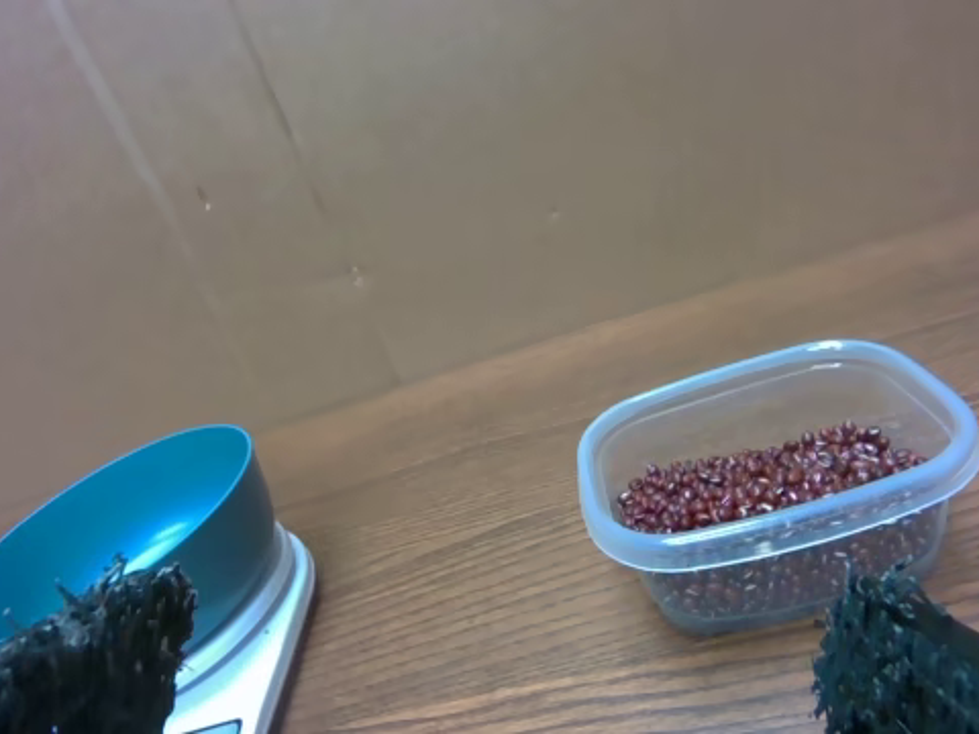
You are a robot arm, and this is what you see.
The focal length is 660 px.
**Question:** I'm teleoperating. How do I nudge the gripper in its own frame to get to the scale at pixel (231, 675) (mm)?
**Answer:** Left 148mm / down 217mm / forward 170mm.

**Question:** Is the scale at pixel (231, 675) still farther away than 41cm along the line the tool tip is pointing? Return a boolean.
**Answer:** False

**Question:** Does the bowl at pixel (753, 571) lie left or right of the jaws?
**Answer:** Right.

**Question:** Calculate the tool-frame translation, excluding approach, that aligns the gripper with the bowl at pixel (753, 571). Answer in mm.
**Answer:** Right 93mm / down 111mm.

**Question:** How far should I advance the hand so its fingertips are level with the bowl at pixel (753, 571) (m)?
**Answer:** Around 0.131m.

